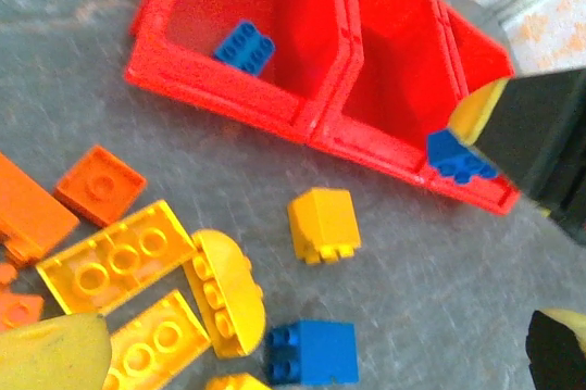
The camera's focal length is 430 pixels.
<question>In a copy of this image mirrored top-to-bottom, is the blue lego at (309, 352) to the right or left of the blue cube at (453, 160)?</question>
<answer>Left.</answer>
<question>After a horizontal flip of the picture, would the blue lego at (309, 352) sit further to the left or right than the blue cube at (453, 160)?</question>
<answer>Right.</answer>
<question>Which is nearer to bumping into the top border of the picture: the blue cube at (453, 160) or the blue lego at (309, 352)?</question>
<answer>The blue cube.</answer>
